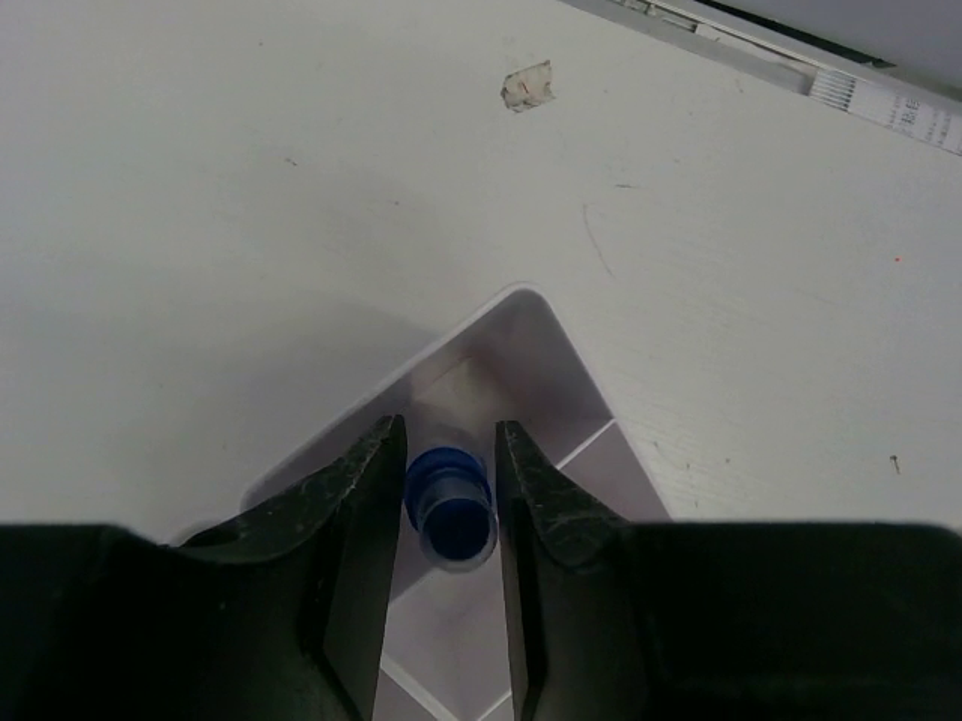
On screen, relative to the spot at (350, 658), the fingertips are higher.
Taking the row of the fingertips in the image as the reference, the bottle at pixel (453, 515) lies below it.
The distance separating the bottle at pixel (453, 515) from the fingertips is 4 cm.
